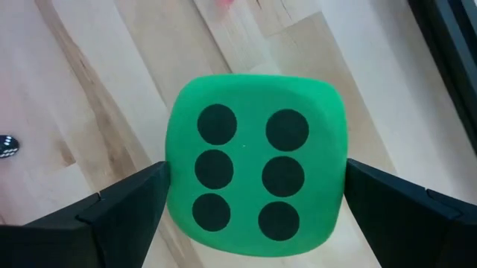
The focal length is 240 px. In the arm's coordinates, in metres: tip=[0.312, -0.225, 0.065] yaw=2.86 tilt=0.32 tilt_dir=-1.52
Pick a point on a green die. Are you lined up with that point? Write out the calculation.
Green die: at (257, 138)
Spot straight below the gripper: (260, 174)
Offset right in the picture ~ -0.001 m
Offset up in the picture ~ 0.016 m
Picture right, in the arm's axes = (cos(yaw), sin(yaw)) = (cos(2.86), sin(2.86)) = (-0.961, 0.278)
Picture up, in the arm's axes = (-sin(yaw), cos(yaw)) = (-0.278, -0.961)
Move = offset right * picture right + offset up * picture up = -0.001 * (-0.961, 0.278) + 0.016 * (-0.278, -0.961) = (-0.003, -0.016) m
New position = tip + move = (0.312, -0.225) + (-0.003, -0.016) = (0.309, -0.241) m
Distance to move = sqrt((-0.003)**2 + (-0.016)**2) = 0.016 m
Lined up (within 0.02 m)? 0.016 < 0.02, so yes
